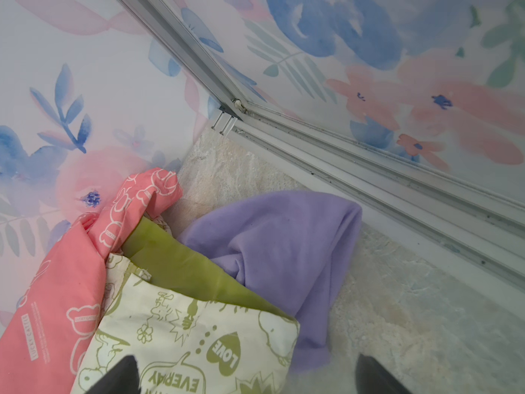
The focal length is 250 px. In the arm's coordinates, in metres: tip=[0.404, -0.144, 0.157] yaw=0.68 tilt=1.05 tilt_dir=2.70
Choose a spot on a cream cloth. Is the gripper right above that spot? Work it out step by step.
Cream cloth: at (179, 371)
Spot straight below the gripper: (354, 357)
Gap right in the picture ≈ -0.097 m
Gap up in the picture ≈ -0.008 m
Picture right, in the arm's axes = (cos(yaw), sin(yaw)) = (cos(0.68), sin(0.68)) = (0.778, 0.629)
Picture up, in the arm's axes = (-sin(yaw), cos(yaw)) = (-0.629, 0.778)
Move = gap right × picture right + gap up × picture up = -0.097 × (0.778, 0.629) + (-0.008) × (-0.629, 0.778) = (-0.070, -0.067) m
Target = tip + move = (0.404, -0.144) + (-0.070, -0.067) = (0.334, -0.211) m
Length of the move = √((-0.070)² + (-0.067)²) = 0.097 m
Lined up (within 0.02 m)? 0.097 ≥ 0.02, so no
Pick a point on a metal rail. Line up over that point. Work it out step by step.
Metal rail: at (413, 196)
Spot straight below the gripper: (354, 357)
Gap right in the picture ≈ 0.067 m
Gap up in the picture ≈ 0.129 m
Picture right, in the arm's axes = (cos(yaw), sin(yaw)) = (cos(0.68), sin(0.68)) = (0.778, 0.629)
Picture up, in the arm's axes = (-sin(yaw), cos(yaw)) = (-0.629, 0.778)
Move = gap right × picture right + gap up × picture up = 0.067 × (0.778, 0.629) + 0.129 × (-0.629, 0.778) = (-0.029, 0.143) m
Target = tip + move = (0.404, -0.144) + (-0.029, 0.143) = (0.375, -0.001) m
Length of the move = √((-0.029)² + 0.143²) = 0.146 m
Already lined up (within 0.02 m)? 0.146 ≥ 0.02, so no
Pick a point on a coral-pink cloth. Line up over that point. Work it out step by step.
Coral-pink cloth: at (42, 312)
Spot straight below the gripper: (354, 357)
Gap right in the picture ≈ -0.250 m
Gap up in the picture ≈ 0.036 m
Picture right, in the arm's axes = (cos(yaw), sin(yaw)) = (cos(0.68), sin(0.68)) = (0.778, 0.629)
Picture up, in the arm's axes = (-sin(yaw), cos(yaw)) = (-0.629, 0.778)
Move = gap right × picture right + gap up × picture up = -0.250 × (0.778, 0.629) + 0.036 × (-0.629, 0.778) = (-0.217, -0.129) m
Target = tip + move = (0.404, -0.144) + (-0.217, -0.129) = (0.187, -0.273) m
Length of the move = √((-0.217)² + (-0.129)²) = 0.252 m
Already lined up (within 0.02 m)? 0.252 ≥ 0.02, so no
